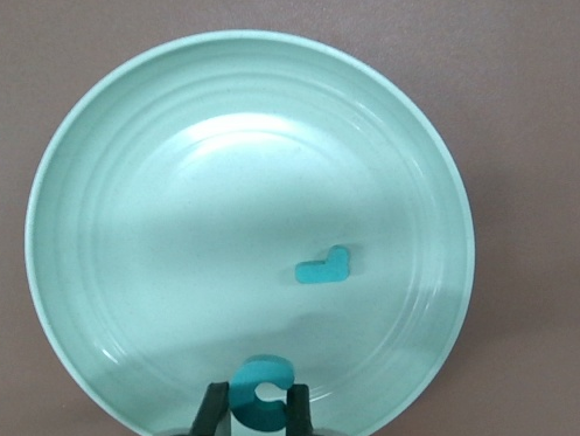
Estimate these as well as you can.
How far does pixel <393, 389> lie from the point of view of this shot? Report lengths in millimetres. about 210 millimetres
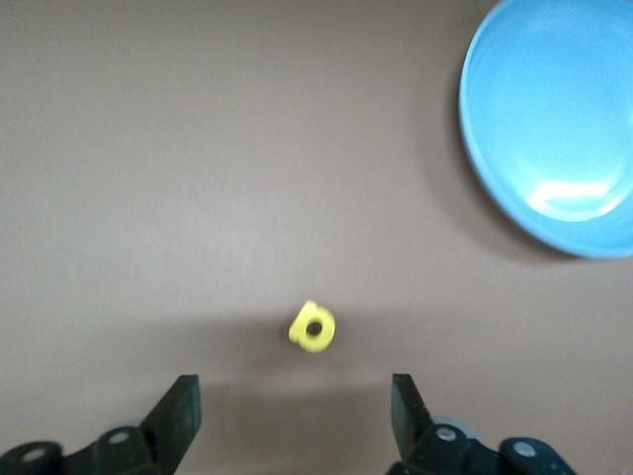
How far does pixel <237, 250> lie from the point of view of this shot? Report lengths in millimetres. about 239 millimetres
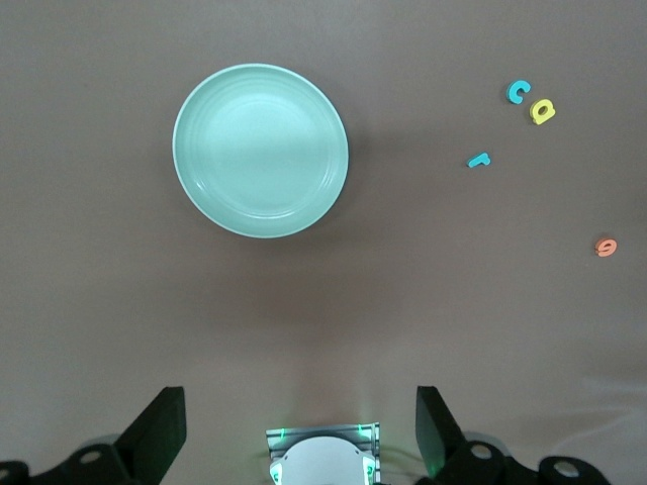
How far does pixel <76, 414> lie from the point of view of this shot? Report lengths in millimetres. about 632 millimetres
